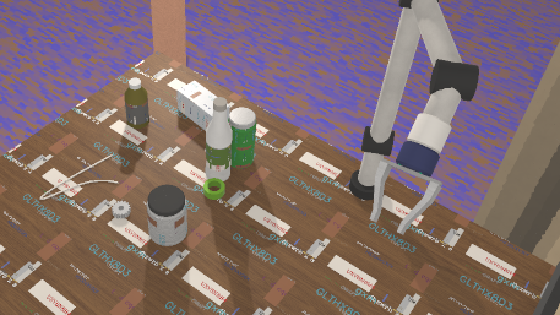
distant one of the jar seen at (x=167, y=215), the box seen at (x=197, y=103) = the box
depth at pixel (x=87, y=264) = 4.4 ft
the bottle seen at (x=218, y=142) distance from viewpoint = 4.7 ft
